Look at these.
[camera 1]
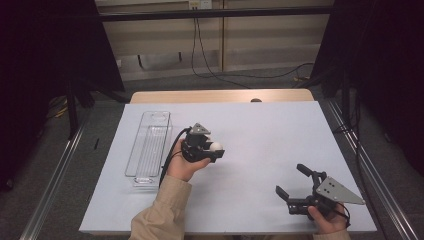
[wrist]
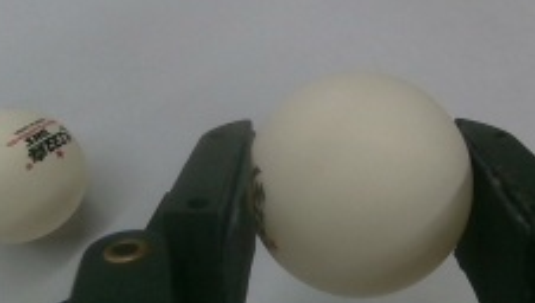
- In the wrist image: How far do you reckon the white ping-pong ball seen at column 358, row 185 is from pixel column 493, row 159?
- 21 mm
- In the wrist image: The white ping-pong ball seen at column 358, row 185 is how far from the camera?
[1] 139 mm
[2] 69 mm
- 2
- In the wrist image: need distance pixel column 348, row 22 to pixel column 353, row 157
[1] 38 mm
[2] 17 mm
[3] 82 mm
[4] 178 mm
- 4
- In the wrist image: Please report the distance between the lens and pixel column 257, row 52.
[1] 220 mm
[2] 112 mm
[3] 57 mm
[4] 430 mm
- 1
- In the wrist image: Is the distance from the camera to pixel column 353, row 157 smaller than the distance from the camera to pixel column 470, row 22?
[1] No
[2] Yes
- 2
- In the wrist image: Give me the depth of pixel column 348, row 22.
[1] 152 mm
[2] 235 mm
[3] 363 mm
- 2
